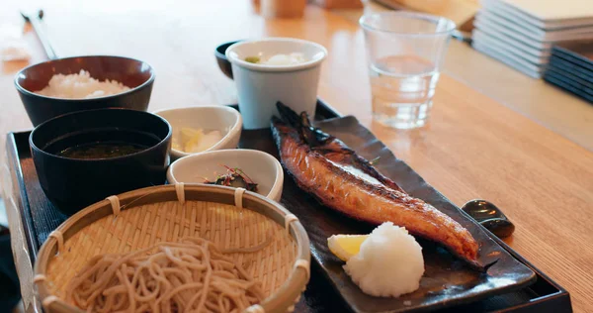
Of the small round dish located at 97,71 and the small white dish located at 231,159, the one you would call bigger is the small round dish.
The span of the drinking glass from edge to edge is 7.1 centimeters.
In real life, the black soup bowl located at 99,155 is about 10.0 centimeters long.
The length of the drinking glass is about 11.2 centimeters.
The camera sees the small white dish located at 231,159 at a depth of 66.4 centimeters.
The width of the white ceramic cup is 8.7 centimeters.
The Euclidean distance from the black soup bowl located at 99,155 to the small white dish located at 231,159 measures 10.2 centimeters.
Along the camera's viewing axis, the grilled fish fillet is 62.7 centimeters out.
